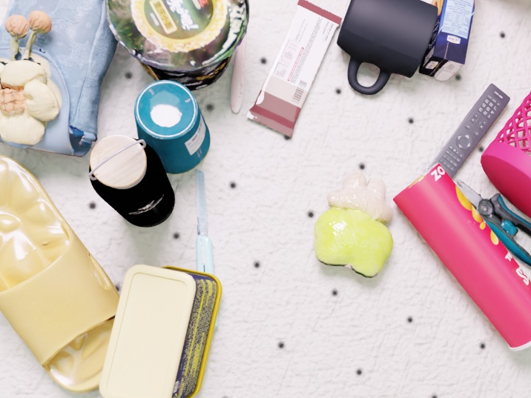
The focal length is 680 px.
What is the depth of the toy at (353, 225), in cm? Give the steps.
Edge pixels: (361, 173), (361, 275)
Real size across the view ~ 11.5 cm
Size in the image = 275 - 173 = 102 px
Depth = focal length * real size / size in the image = 680 * 11.5 / 102 = 76.7 cm
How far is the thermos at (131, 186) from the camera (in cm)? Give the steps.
Edge pixels: (133, 138), (133, 224)
Real size across the view ~ 8.0 cm
Size in the image = 224 - 138 = 86 px
Depth = focal length * real size / size in the image = 680 * 8.0 / 86 = 63.3 cm
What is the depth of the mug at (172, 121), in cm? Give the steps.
Edge pixels: (170, 80), (170, 173)
Real size across the view ~ 9.6 cm
Size in the image = 173 - 80 = 93 px
Depth = focal length * real size / size in the image = 680 * 9.6 / 93 = 70.2 cm
